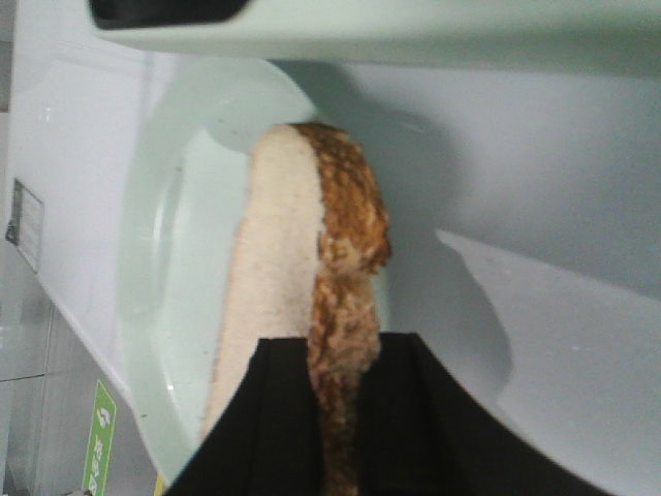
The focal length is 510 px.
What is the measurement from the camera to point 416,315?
0.153 meters

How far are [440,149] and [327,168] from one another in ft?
0.144

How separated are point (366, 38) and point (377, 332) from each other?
0.195 feet

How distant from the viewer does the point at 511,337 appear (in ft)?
0.434

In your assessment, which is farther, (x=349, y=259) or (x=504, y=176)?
(x=504, y=176)

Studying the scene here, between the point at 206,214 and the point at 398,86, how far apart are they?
120 mm

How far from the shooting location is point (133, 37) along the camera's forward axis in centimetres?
17.3

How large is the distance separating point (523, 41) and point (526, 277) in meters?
0.072

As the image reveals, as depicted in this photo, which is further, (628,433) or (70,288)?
(70,288)

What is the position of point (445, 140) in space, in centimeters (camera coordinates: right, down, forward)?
(3.4, -2.8, 14.6)

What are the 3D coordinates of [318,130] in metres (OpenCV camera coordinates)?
(-0.003, -0.029, 0.139)

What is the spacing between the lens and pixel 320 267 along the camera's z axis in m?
0.105

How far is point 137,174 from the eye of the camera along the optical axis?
0.848ft

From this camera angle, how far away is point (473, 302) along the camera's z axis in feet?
0.458

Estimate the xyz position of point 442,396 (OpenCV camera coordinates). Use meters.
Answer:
(0.021, 0.029, 0.094)

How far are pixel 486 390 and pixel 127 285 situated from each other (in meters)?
0.202

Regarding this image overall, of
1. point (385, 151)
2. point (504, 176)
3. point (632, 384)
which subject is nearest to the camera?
point (632, 384)

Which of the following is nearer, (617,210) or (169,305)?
(617,210)

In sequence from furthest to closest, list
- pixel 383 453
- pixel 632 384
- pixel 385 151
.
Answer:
pixel 385 151 > pixel 632 384 > pixel 383 453

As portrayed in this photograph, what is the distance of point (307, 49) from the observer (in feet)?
0.366

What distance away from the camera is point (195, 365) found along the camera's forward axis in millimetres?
246

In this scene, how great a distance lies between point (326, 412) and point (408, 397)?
16 mm

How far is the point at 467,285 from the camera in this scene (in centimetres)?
14.1
